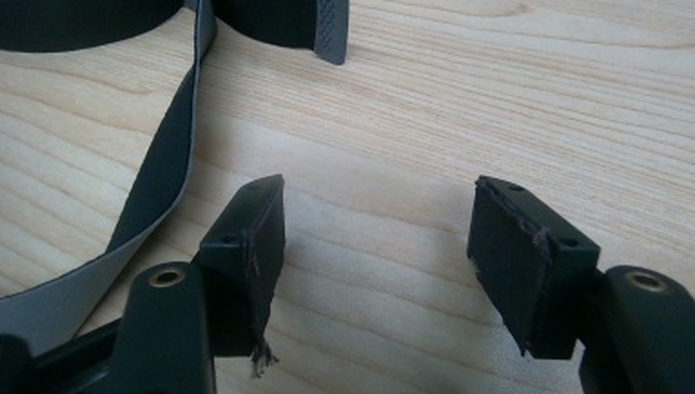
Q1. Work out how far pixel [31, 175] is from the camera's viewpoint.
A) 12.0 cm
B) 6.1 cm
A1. A) 12.0 cm

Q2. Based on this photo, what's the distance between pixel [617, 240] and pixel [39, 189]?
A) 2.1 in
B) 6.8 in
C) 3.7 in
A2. B) 6.8 in

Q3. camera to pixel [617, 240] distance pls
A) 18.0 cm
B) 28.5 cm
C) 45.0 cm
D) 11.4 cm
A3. D) 11.4 cm

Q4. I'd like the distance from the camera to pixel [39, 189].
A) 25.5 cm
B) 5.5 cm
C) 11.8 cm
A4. C) 11.8 cm

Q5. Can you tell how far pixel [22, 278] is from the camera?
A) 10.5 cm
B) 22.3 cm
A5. A) 10.5 cm

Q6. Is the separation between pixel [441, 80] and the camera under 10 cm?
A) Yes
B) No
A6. B) No

